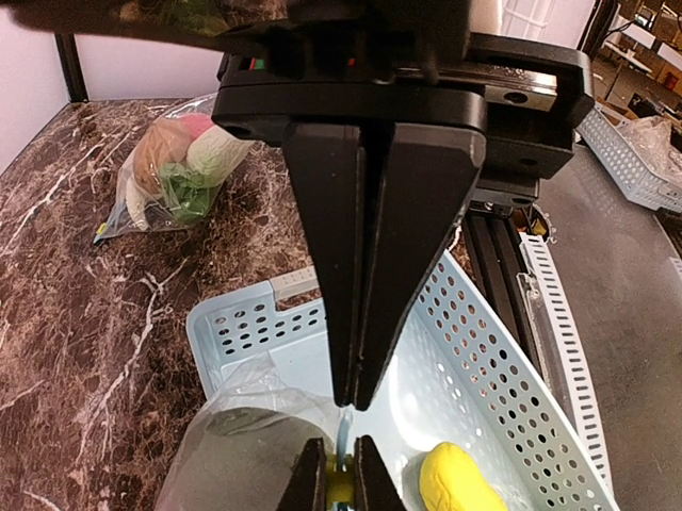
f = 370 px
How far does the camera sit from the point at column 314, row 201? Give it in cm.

Maybe 8.6 cm.

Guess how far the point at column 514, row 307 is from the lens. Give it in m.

Depth: 0.369 m.

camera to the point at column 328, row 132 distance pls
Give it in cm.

Somewhere near 8.0 cm.

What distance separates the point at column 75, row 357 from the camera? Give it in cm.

Roughly 27.2 cm from the viewpoint.

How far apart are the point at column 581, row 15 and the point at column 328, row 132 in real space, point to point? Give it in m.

Best guess: 0.727 m.

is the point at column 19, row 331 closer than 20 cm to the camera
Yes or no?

no

